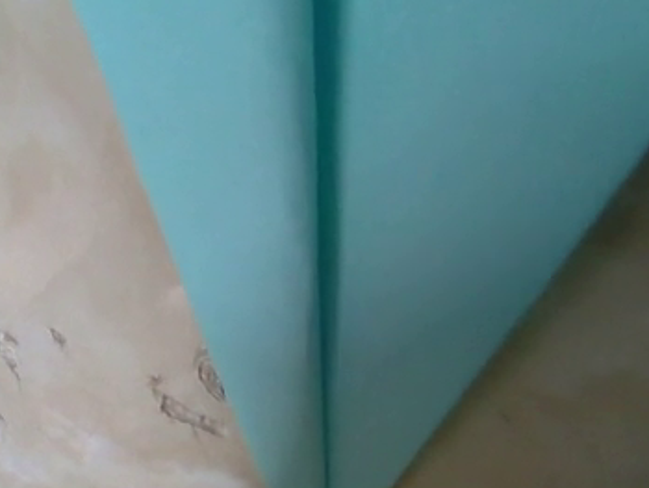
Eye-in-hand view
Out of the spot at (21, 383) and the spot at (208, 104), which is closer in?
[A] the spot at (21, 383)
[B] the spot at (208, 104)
B
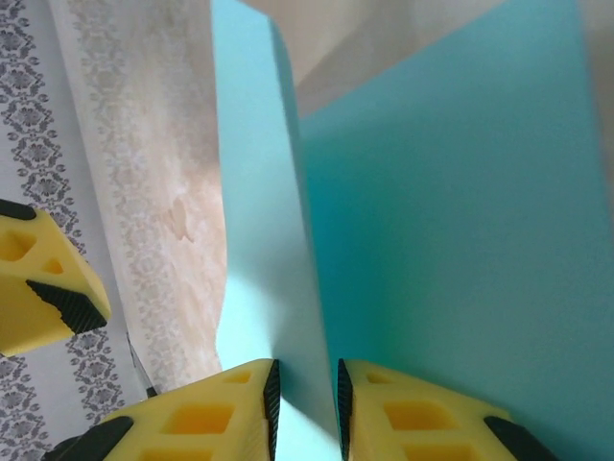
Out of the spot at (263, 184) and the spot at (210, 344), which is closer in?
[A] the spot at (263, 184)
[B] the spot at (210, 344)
A
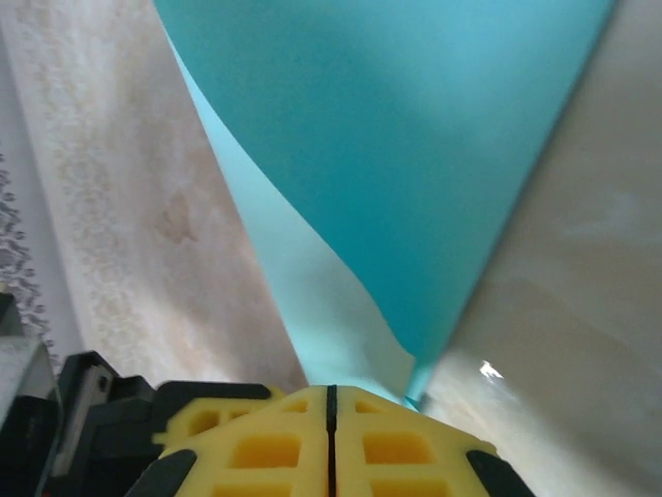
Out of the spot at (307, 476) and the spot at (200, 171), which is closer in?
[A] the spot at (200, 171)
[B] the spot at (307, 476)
B
